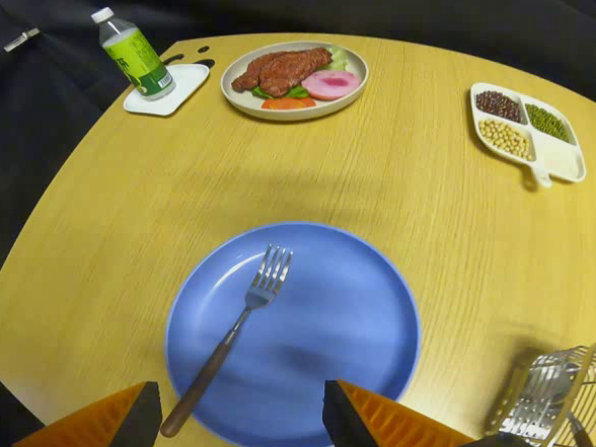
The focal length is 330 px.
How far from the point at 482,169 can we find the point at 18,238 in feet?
2.06

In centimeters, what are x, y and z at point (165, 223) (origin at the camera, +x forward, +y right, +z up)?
(34.0, -14.2, 0.2)

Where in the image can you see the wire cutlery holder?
[566,401]

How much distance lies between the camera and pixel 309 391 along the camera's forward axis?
0.23 metres

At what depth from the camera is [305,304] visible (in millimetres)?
266

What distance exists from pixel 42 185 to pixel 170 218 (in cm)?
67.7

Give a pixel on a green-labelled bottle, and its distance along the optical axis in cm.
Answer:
(136, 55), 39.5 cm

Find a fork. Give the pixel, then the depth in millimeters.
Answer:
(229, 343), 244 millimeters

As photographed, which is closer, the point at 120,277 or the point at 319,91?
the point at 120,277

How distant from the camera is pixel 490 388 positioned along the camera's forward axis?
0.21 meters

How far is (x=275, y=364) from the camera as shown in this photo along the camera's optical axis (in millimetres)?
242

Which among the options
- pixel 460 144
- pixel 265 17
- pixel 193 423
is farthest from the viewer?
pixel 265 17

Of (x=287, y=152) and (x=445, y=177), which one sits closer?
(x=445, y=177)

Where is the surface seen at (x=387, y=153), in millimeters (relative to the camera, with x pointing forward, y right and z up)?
(353, 100, 90)

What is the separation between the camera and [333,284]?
0.892 ft

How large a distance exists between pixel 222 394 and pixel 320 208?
0.21 metres

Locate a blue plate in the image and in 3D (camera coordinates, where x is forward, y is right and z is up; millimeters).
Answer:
[338, 341], at (246, 34, -105)

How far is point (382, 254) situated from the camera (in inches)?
10.32

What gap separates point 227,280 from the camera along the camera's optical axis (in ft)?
0.92

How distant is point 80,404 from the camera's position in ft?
0.77

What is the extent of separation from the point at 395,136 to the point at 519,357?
0.29m
